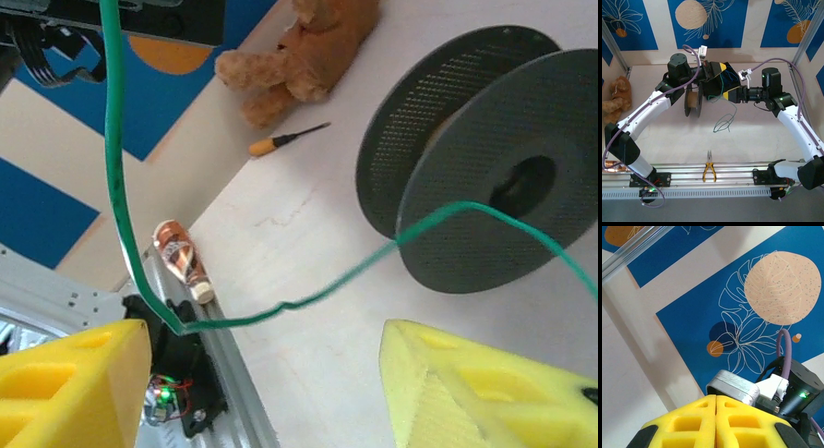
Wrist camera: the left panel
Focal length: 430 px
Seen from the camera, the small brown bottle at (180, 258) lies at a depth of six hundred ninety-three millimetres.
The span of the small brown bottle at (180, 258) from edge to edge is fifty-one millimetres.
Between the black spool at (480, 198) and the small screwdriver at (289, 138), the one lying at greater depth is the small screwdriver.
